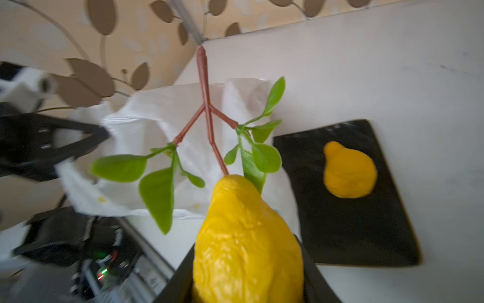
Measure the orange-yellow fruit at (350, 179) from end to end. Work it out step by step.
True size ≈ 6.7 cm
Opposite edges: (350, 149), (350, 198)
Apparent size = 198 - 149 = 49 px
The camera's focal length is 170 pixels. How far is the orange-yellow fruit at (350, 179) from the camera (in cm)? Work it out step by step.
Depth = focal length · true size / apparent size = 170 · 6.7 / 49 = 23.2 cm
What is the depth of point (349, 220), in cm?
24.6
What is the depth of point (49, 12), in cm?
44.4
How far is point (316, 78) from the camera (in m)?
0.413
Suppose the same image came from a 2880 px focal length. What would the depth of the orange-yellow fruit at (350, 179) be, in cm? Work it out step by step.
Depth = focal length · true size / apparent size = 2880 · 6.7 / 49 = 393.8 cm
